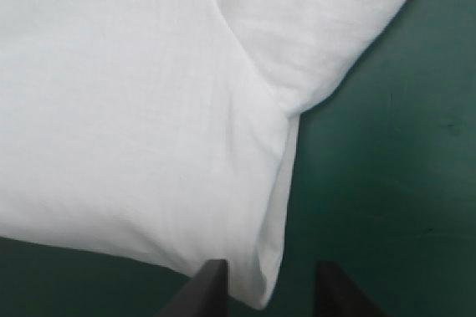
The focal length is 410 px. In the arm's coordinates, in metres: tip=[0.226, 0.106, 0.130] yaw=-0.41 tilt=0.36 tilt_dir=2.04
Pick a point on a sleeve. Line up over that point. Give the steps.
Sleeve: at (303, 43)
Spot straight below the gripper: (305, 241)
Offset right in the picture ≈ -0.001 m
Offset up in the picture ≈ 0.077 m
Picture right, in the arm's axes = (cos(yaw), sin(yaw)) = (cos(-0.41), sin(-0.41)) = (0.917, -0.399)
Picture up, in the arm's axes = (-sin(yaw), cos(yaw)) = (0.399, 0.917)
Move = offset right × picture right + offset up × picture up = -0.001 × (0.917, -0.399) + 0.077 × (0.399, 0.917) = (0.030, 0.071) m
Goal = tip + move = (0.226, 0.106) + (0.030, 0.071) = (0.256, 0.177) m
Distance to move = √(0.030² + 0.071²) = 0.077 m
Lined up to begin with (within 0.02 m)? 0.077 ≥ 0.02, so no
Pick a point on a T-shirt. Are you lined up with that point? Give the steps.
T-shirt: at (150, 112)
Spot straight below the gripper: (305, 241)
Offset right in the picture ≈ -0.067 m
Offset up in the picture ≈ 0.052 m
Picture right, in the arm's axes = (cos(yaw), sin(yaw)) = (cos(-0.41), sin(-0.41)) = (0.917, -0.399)
Picture up, in the arm's axes = (-sin(yaw), cos(yaw)) = (0.399, 0.917)
Move = offset right × picture right + offset up × picture up = -0.067 × (0.917, -0.399) + 0.052 × (0.399, 0.917) = (-0.041, 0.074) m
Goal = tip + move = (0.226, 0.106) + (-0.041, 0.074) = (0.185, 0.180) m
Distance to move = √((-0.041)² + 0.074²) = 0.085 m
Lined up (within 0.02 m)? 0.085 ≥ 0.02, so no
